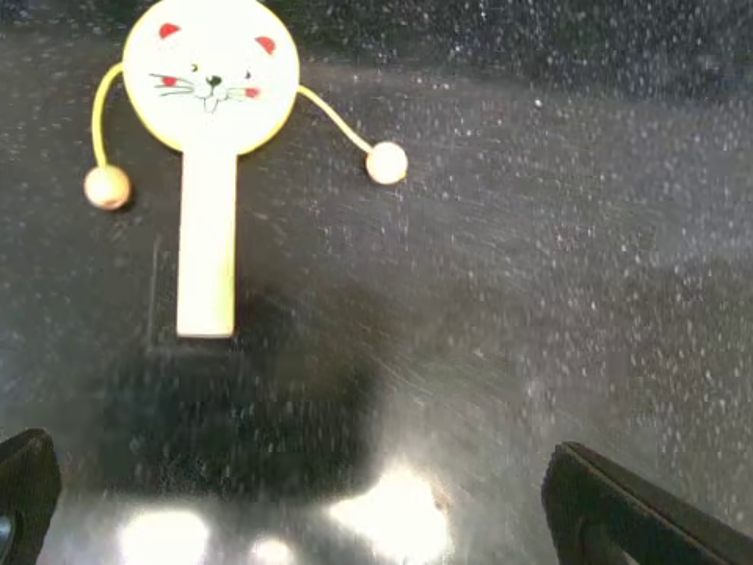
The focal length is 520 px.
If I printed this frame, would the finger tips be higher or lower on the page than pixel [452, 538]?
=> The finger tips are higher in the frame.
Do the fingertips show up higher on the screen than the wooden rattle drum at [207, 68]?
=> No.
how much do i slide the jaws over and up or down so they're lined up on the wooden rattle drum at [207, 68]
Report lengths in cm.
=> The move is 2.8 centimetres to the left and 6.0 centimetres up.
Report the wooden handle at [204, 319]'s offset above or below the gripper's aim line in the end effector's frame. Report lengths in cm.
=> Estimate: 0.4 centimetres up.
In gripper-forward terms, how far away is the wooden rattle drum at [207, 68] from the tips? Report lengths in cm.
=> Roughly 8.2 centimetres.
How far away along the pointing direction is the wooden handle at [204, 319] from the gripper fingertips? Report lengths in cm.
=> About 3.9 centimetres along the axis.
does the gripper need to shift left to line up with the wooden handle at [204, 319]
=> yes
